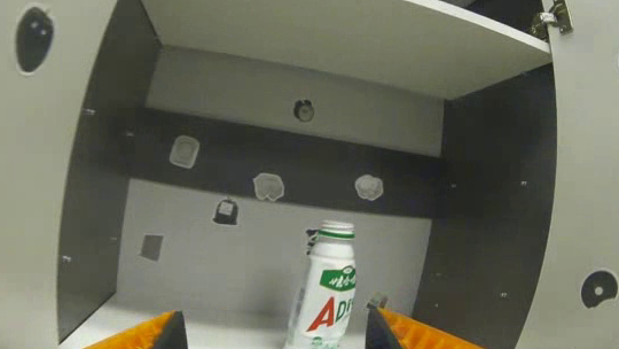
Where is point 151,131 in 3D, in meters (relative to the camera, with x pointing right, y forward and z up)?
(-0.231, 0.498, 0.069)

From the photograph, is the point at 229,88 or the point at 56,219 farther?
the point at 229,88

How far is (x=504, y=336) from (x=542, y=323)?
0.247 ft

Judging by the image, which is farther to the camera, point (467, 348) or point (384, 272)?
point (384, 272)

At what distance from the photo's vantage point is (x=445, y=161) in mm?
596

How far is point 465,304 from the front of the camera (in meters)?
0.471

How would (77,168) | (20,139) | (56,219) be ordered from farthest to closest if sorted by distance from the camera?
(77,168) → (56,219) → (20,139)

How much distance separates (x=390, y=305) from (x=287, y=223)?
255 mm

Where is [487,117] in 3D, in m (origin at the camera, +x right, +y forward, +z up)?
(0.267, 0.494, 0.089)

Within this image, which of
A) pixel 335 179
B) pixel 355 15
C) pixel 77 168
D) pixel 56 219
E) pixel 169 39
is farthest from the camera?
pixel 335 179

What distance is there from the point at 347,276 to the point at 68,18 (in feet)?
1.140

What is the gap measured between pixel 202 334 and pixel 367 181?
35.6 cm

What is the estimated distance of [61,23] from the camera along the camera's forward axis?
16.8cm

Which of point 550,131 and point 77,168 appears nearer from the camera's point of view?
point 77,168

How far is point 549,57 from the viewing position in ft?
1.170

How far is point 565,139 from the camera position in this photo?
0.333 metres

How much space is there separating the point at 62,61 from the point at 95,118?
126 mm

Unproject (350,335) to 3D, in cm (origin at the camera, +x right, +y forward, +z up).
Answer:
(6.5, 50.6, -27.8)

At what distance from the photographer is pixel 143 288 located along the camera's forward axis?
0.500 meters

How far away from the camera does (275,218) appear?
0.546 metres

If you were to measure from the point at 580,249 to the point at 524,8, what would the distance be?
0.355 meters

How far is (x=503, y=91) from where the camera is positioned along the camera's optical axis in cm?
46.2

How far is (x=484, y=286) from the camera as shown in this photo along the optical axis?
44.2 centimetres
